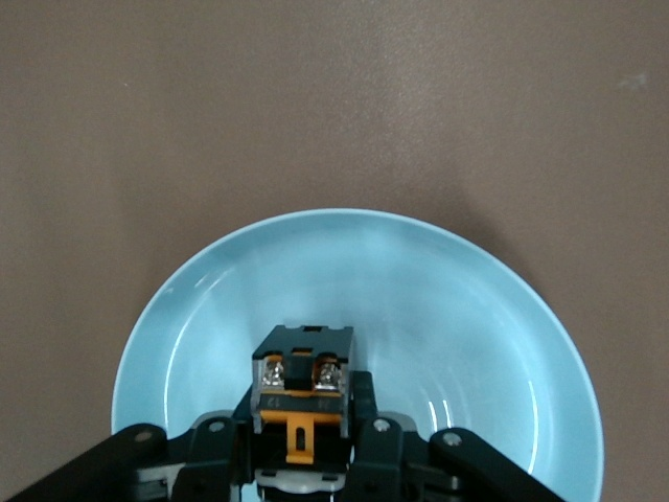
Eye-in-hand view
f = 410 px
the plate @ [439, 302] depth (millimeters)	158
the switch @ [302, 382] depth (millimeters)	118
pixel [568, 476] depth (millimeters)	152
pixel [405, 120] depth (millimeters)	156
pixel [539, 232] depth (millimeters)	155
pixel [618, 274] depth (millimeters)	154
